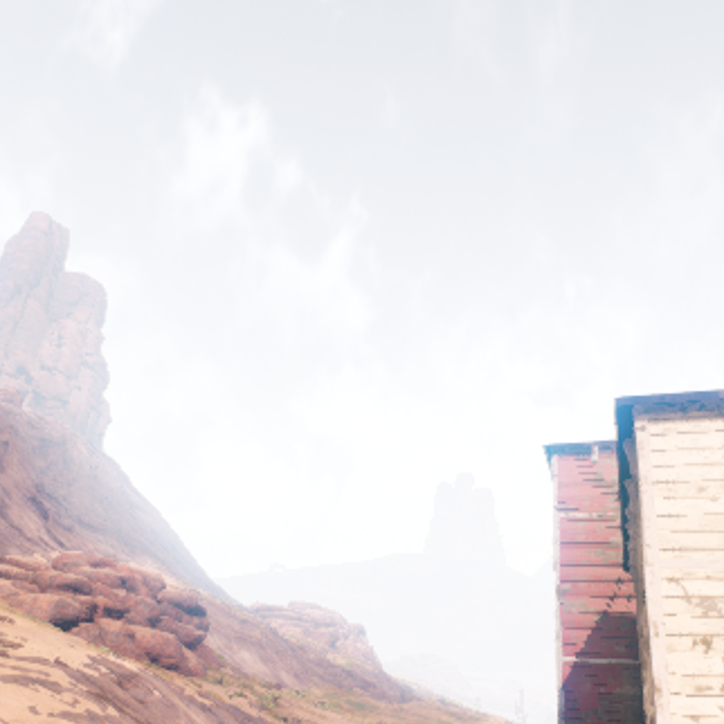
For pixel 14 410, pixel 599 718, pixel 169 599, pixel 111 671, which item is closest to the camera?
pixel 599 718

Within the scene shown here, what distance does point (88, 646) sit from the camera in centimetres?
2034

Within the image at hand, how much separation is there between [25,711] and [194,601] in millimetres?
24193

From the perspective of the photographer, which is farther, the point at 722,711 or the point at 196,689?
the point at 196,689

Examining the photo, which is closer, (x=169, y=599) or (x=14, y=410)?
(x=169, y=599)

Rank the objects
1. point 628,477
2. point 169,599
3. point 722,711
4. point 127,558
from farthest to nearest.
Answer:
1. point 127,558
2. point 169,599
3. point 628,477
4. point 722,711

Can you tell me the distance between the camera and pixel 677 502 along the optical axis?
8559 mm

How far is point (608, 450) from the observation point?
2066 centimetres

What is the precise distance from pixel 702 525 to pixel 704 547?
27 centimetres

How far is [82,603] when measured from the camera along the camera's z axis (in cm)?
2810

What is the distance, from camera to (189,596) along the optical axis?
1457 inches

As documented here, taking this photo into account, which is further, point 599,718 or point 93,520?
point 93,520

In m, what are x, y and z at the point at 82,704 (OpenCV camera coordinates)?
(-6.16, 7.64, 15.34)

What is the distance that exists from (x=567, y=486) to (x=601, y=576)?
2.76 metres

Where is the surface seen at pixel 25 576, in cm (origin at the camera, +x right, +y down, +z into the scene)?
(-1347, 880, 2860)

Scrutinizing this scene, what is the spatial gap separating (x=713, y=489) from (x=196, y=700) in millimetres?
19843

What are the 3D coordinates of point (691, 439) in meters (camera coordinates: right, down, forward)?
(4.16, 1.03, 8.87)

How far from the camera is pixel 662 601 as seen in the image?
805 centimetres

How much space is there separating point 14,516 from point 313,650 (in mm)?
25701

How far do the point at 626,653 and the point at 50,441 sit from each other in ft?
211

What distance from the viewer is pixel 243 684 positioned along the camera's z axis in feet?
108

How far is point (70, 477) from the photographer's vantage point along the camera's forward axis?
69988 mm

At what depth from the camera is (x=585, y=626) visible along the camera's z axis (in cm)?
1857
